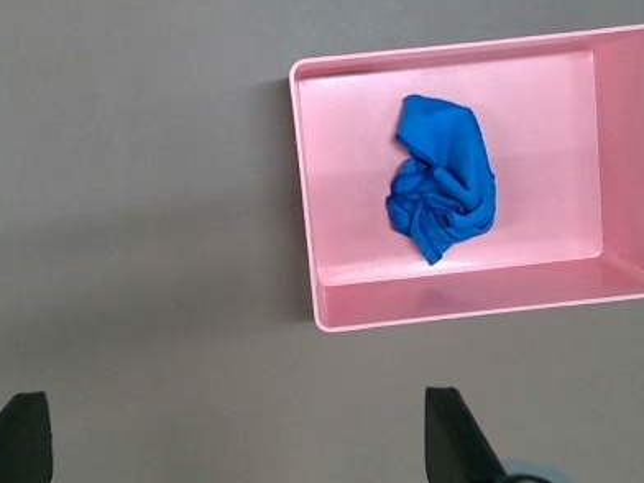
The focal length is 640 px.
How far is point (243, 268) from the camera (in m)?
0.65
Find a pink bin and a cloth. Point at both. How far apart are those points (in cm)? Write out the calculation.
Pink bin: at (565, 105), depth: about 63.6 cm
Cloth: at (442, 193), depth: about 60.6 cm
Difference across the image: about 15.8 cm
Depth difference = 63.6 - 60.6 = 3.0 cm
Distance = sqrt(difference across the image^2 + depth difference^2) = sqrt(15.8^2 + 3.0^2) = 16.1 cm
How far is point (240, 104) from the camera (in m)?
0.63
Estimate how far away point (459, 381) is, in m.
0.67
